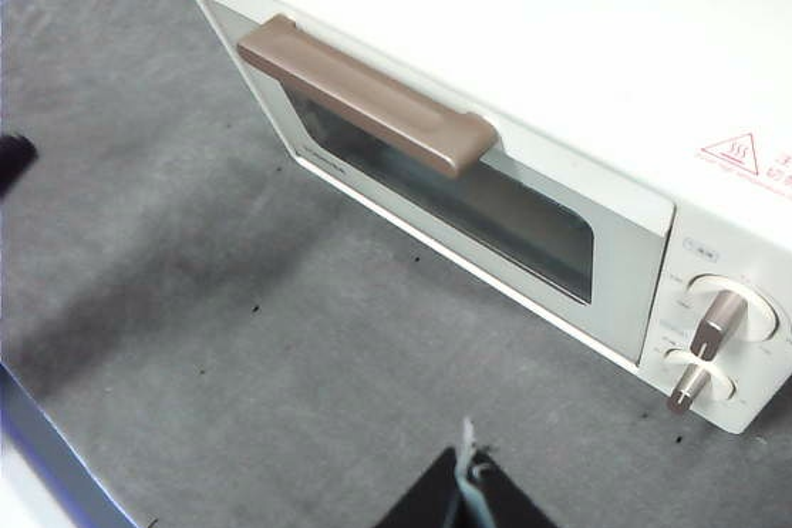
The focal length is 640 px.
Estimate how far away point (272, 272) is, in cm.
47.1
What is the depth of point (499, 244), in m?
0.36
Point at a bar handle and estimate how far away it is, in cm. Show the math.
Position in the image: (437, 135)
Opposite edges: (351, 121), (377, 72)
Size in pixels = √((377 − 351)² + (121 − 72)²) = 55 px
Actual size ≈ 2.3 cm
Distance from the camera = focal length × actual size ÷ size in pixels = 640 × 2.3 ÷ 55 = 26.8 cm
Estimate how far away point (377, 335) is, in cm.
43.9
